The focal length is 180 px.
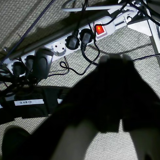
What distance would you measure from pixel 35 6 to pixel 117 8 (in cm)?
24.1

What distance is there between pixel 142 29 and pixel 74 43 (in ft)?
0.691

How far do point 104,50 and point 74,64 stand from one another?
0.362 feet

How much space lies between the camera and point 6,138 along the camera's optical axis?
29.57 inches

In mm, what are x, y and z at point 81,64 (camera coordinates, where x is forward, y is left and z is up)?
(609, -8, 52)

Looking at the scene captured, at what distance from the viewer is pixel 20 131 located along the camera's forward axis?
0.746 m

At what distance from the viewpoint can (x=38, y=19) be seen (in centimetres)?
55.2

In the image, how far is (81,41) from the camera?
479mm

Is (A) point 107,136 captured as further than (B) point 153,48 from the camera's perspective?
Yes

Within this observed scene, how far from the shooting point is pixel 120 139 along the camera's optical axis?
2.528 ft

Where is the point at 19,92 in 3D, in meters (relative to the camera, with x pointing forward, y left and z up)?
(0.642, 0.197, -0.042)

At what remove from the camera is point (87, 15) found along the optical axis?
0.490 metres

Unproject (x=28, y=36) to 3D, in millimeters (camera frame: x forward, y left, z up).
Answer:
(585, 158, 136)

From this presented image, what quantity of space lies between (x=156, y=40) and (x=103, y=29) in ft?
0.588

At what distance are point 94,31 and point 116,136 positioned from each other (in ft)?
1.617

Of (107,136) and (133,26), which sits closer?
(133,26)

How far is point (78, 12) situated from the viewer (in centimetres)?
52.3

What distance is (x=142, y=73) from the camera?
1.996 feet

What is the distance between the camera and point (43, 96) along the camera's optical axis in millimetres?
641

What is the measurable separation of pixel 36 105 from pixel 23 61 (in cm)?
19.5

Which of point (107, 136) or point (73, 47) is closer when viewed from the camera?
point (73, 47)
